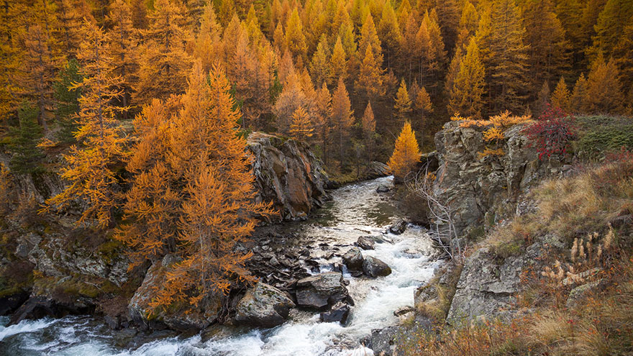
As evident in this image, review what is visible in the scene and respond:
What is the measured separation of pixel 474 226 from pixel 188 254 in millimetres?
17043

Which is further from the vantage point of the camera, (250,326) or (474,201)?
(474,201)

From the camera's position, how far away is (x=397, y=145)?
3828 cm

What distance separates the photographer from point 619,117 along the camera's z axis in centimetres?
1316

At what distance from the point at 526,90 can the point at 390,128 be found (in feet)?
69.8

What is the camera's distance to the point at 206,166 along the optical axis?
16.9 metres

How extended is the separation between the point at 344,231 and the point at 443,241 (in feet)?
26.4

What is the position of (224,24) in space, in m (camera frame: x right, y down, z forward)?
(-20.56, -34.35, 68.50)

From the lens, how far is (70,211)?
21156 mm

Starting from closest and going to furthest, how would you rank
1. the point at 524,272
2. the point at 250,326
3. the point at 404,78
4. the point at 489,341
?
the point at 489,341 < the point at 524,272 < the point at 250,326 < the point at 404,78

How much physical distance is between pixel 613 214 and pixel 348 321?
36.2ft

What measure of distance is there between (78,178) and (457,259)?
67.2 feet

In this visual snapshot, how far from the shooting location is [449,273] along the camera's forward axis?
11742 millimetres

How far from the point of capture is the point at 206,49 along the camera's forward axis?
4216 cm

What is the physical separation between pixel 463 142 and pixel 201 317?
1863 cm

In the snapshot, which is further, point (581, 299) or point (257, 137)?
point (257, 137)

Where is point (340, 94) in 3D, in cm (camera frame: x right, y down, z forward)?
(393, -1362, 4988)

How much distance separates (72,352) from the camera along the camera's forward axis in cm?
1464

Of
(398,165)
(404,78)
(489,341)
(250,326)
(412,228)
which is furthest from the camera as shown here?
(404,78)

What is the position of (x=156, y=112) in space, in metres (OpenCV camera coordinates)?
(-10.15, -4.15, 19.38)

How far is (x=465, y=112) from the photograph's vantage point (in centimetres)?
4356

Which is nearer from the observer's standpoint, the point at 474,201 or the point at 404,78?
the point at 474,201

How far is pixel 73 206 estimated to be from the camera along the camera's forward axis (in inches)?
830
